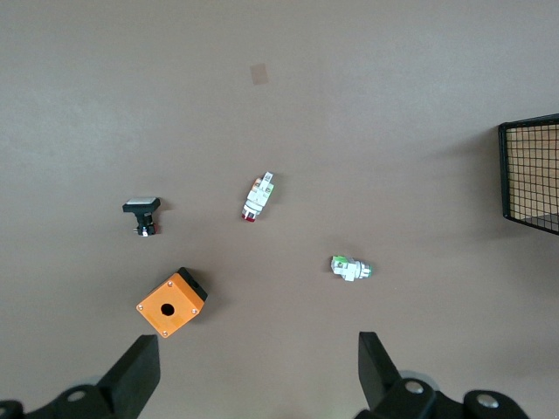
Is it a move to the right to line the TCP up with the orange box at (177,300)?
Nope

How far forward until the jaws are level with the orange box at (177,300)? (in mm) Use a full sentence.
The gripper's remaining advance to be level with the orange box at (177,300) is 357 mm.

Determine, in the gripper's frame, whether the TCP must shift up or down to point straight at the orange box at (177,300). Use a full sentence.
To aim directly at the orange box at (177,300), the end effector must shift, in its own frame, down.

